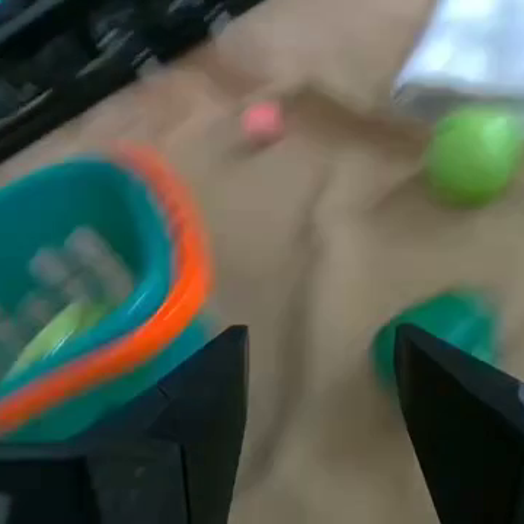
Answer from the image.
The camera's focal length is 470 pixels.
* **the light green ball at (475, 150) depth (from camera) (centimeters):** 24.4
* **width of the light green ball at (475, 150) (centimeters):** 4.7
